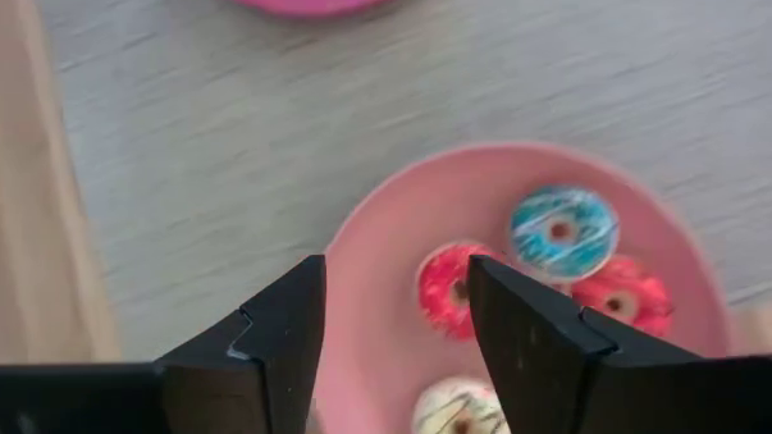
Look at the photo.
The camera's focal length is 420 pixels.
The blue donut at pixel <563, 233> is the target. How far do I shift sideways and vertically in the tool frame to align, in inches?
Right 3.3 inches and down 1.0 inches
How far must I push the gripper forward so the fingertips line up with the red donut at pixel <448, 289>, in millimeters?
86 millimeters
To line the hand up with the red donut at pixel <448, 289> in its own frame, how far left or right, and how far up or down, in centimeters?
Right 3.1 centimeters and down 5.6 centimeters
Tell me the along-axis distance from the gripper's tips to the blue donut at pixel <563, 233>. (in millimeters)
87 millimeters
